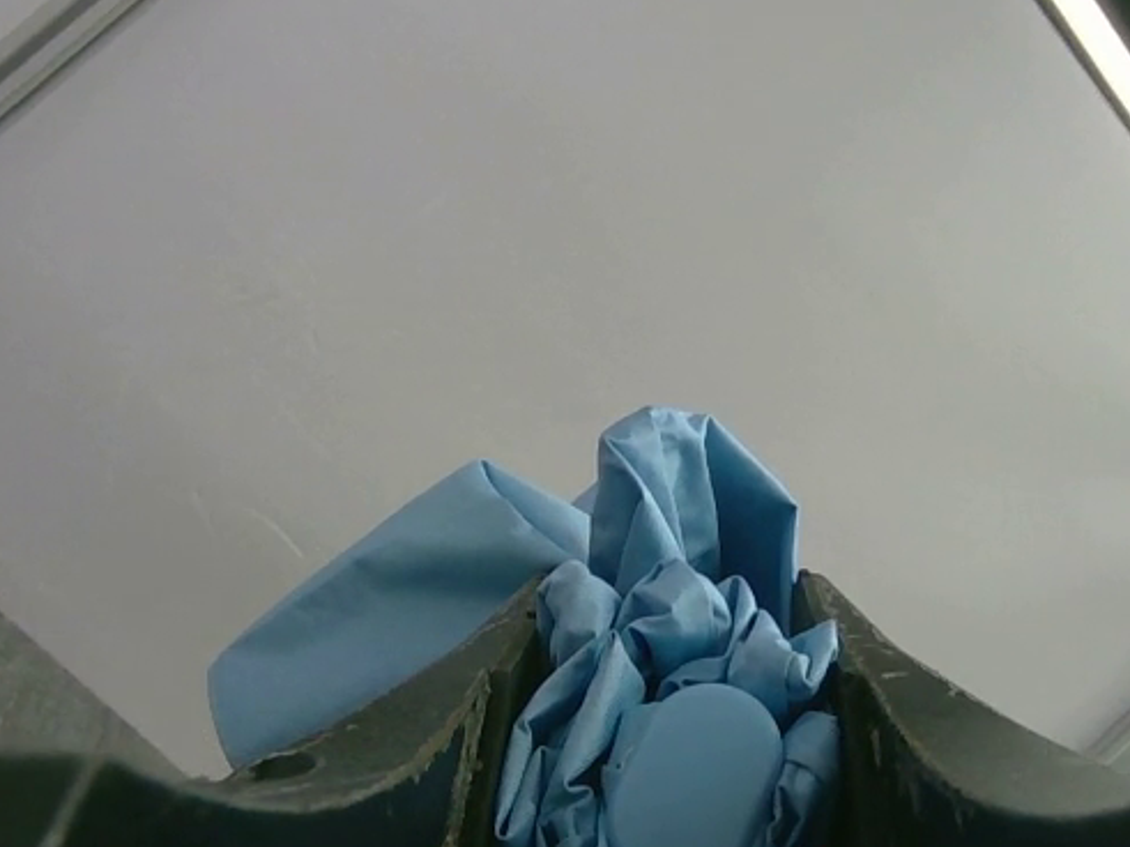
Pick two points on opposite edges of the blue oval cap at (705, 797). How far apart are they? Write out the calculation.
True size ~ 1.5 cm
Endpoints: (631, 750), (761, 833)
Apparent size = sqrt((761 - 631)**2 + (833 - 750)**2) = 154 px
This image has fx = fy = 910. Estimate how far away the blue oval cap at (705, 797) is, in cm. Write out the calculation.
Distance from the camera = focal length * true size / apparent size = 910 * 1.5 / 154 = 8.9 cm
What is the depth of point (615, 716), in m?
0.098
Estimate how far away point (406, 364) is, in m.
0.713
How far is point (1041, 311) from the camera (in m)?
0.775
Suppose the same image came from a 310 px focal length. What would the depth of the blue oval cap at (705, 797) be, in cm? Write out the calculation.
Distance from the camera = focal length * true size / apparent size = 310 * 1.5 / 154 = 3.0 cm
